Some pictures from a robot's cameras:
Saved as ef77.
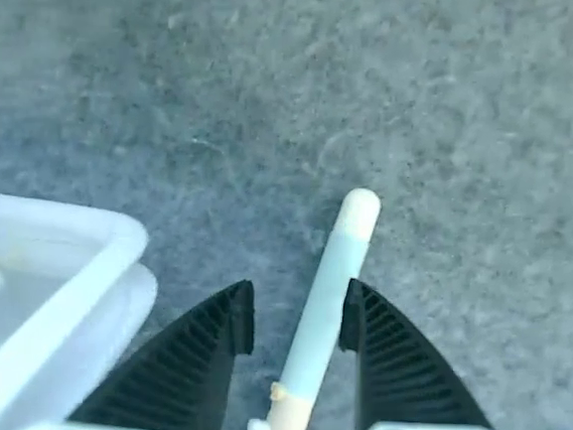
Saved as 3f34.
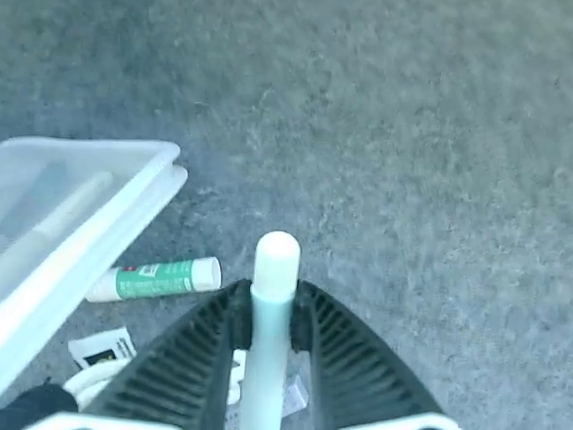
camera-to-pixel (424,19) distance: 27.0 cm
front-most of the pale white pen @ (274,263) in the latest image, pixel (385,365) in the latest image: Pixel (385,365) in the latest image
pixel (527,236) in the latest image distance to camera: 26.0 cm
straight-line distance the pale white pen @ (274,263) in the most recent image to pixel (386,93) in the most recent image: 18.6 cm
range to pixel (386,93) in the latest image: 27.1 cm
